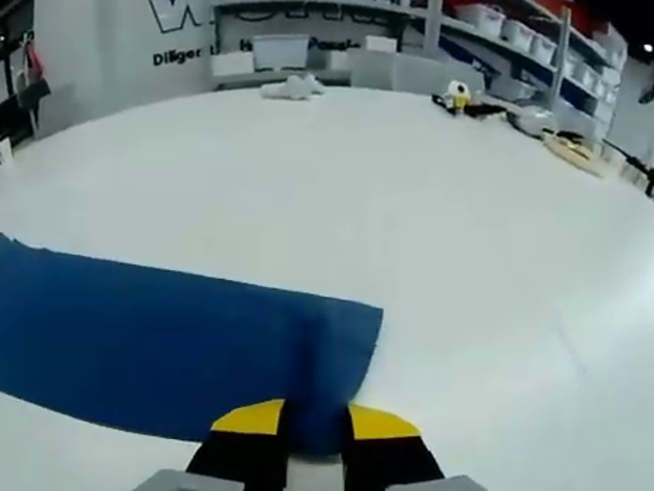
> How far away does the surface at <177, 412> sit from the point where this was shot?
The depth is 10.8 cm.
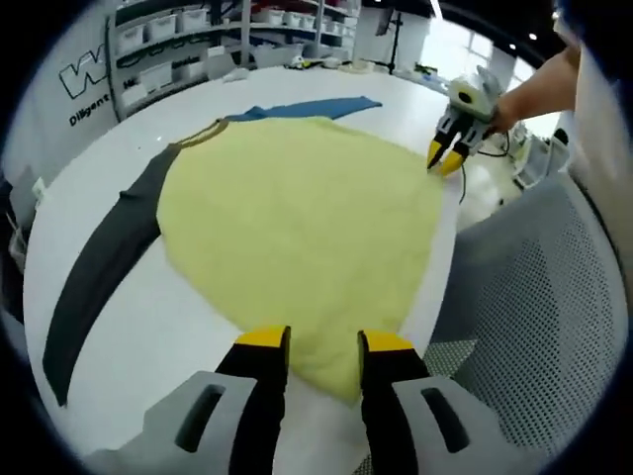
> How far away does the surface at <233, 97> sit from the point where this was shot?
The depth is 50.5 cm.
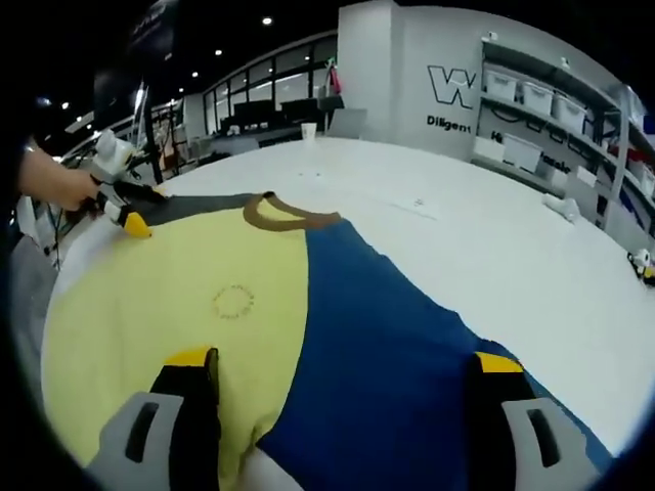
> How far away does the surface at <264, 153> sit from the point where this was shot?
The depth is 63.9 cm.
